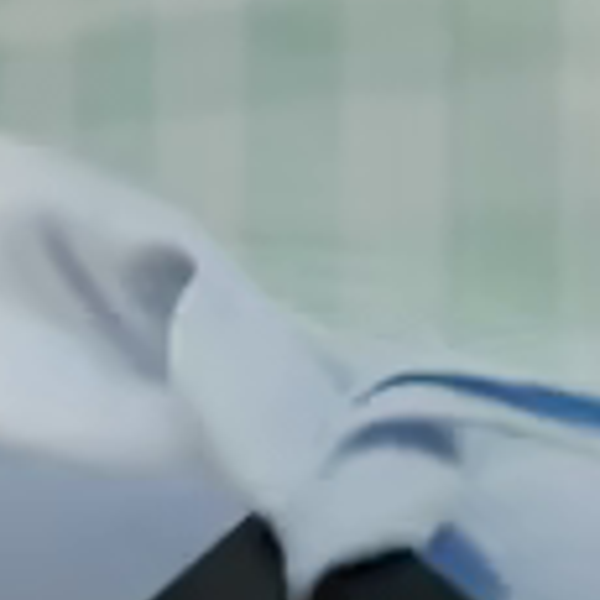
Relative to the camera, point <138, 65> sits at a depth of 0.480 meters.
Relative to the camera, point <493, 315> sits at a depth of 0.396 meters.
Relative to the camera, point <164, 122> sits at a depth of 0.471 meters.
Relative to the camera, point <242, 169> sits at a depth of 0.451 meters.
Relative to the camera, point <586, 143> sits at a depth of 0.386 meters.
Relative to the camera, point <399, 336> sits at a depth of 0.411 meters.
